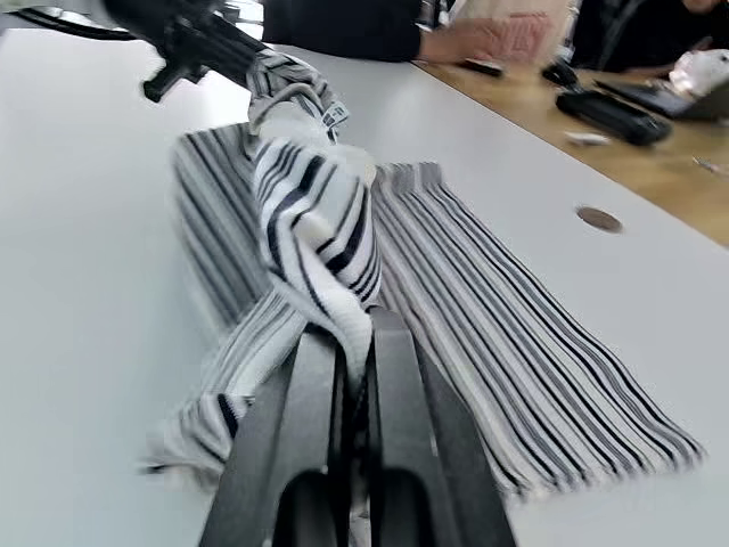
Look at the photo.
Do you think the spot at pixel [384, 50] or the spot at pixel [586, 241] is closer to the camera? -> the spot at pixel [586, 241]
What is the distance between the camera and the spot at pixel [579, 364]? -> 22.7 centimetres
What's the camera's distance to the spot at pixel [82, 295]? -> 21.4 centimetres
